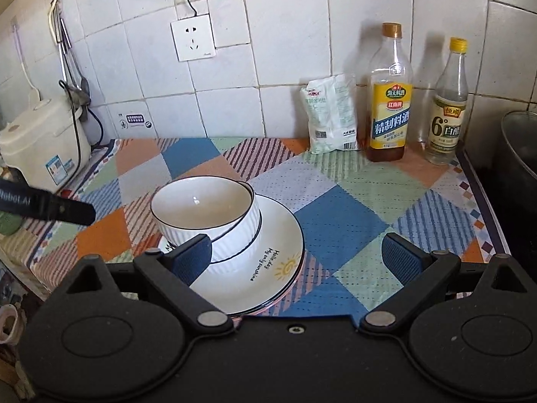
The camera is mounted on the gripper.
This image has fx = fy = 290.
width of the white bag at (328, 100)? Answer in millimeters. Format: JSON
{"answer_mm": 91}
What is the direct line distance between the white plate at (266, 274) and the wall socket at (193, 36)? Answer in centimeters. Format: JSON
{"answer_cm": 45.8}
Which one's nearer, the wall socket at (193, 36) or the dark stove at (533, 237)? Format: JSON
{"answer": "dark stove"}
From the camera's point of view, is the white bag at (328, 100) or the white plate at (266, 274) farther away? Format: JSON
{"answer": "white bag"}
